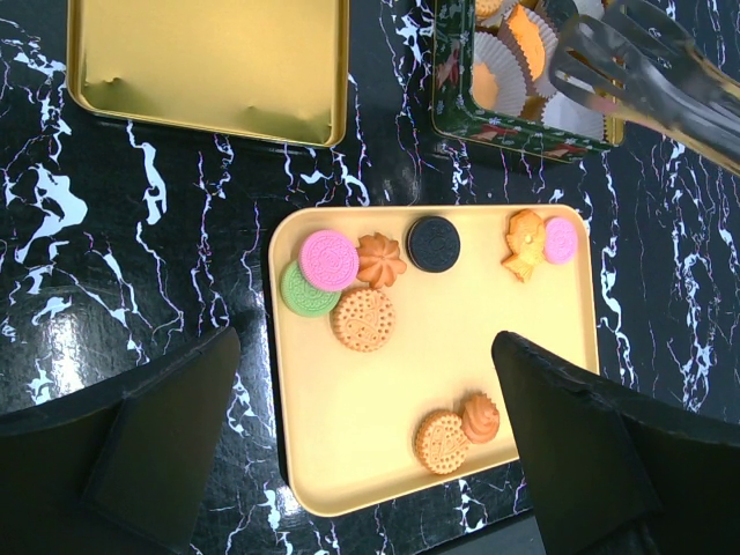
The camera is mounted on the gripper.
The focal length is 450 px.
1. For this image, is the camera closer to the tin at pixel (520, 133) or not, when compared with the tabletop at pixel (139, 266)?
Nope.
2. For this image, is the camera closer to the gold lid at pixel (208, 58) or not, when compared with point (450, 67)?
Yep.
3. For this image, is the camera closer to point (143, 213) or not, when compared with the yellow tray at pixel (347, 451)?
Yep.
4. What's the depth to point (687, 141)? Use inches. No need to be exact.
9 in.
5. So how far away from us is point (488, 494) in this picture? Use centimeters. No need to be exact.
39 cm.
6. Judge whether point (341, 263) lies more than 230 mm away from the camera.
Yep.
